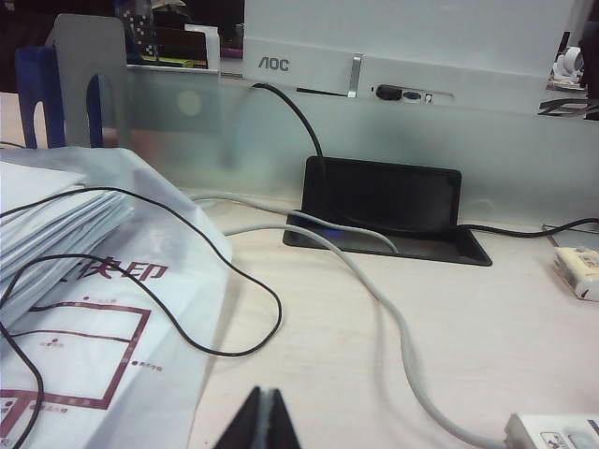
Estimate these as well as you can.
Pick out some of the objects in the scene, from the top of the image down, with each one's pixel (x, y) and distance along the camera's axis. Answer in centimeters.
1. white AOC monitor: [486, 54]; 69.3 cm
2. stack of white paper: [77, 223]; 36.9 cm
3. small yellowed white box: [578, 267]; 48.5 cm
4. white cable: [408, 357]; 36.0 cm
5. white plastic bag: [115, 371]; 28.9 cm

